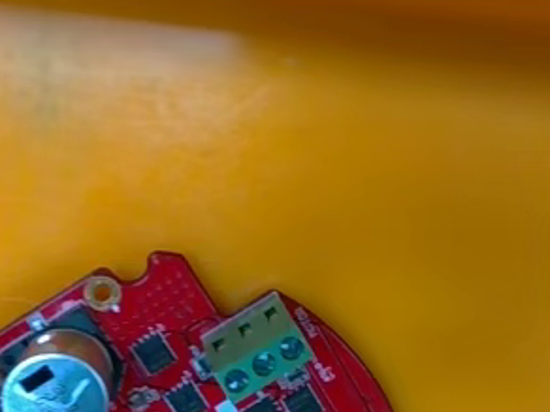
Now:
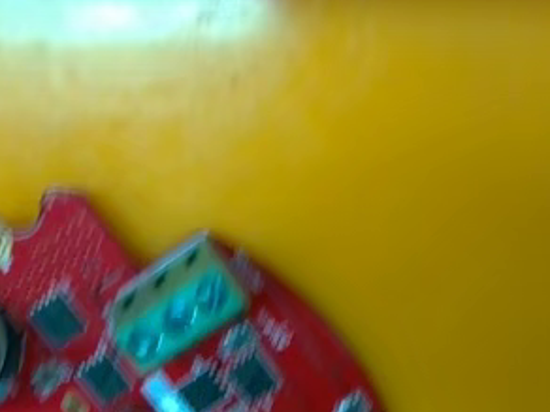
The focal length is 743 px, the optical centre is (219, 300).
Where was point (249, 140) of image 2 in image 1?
[317, 221]
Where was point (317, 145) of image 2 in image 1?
[369, 229]
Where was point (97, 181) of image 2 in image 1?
[191, 244]
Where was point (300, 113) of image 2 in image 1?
[358, 204]
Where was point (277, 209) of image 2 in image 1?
[333, 275]
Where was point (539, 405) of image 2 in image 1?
out of view
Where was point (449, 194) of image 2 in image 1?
[465, 273]
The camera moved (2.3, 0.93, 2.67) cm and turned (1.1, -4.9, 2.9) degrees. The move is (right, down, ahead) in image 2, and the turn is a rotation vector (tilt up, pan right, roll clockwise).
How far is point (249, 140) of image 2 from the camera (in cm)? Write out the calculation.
Same point in image 1: (317, 221)
Lens distortion: small
Without the rotation = (317, 221) rotated by (-1.1, 4.9, -2.9) degrees = (378, 228)
Parallax in x = 378 - 249 = 129 px
Pixels from centre = 378 - 219 = 159 px
Depth = (focal length * move right - pixels from centre * move ahead) / parallax = (743 * 2.3 - 159 * 2.67) / 129 = (1708.9 - 424.53) / 129 = 1284.37 / 129 = 10.0 cm
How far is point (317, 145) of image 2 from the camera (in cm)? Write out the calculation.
Same point in image 1: (369, 229)
Lens distortion: small
Without the rotation = (369, 229) rotated by (-1.1, 4.9, -2.9) degrees = (433, 233)
Parallax in x = 433 - 317 = 116 px
Pixels from centre = 433 - 219 = 214 px
Depth = (focal length * move right - pixels from centre * move ahead) / parallax = (743 * 2.3 - 214 * 2.67) / 116 = (1708.9 - 571.38) / 116 = 1137.52 / 116 = 9.8 cm
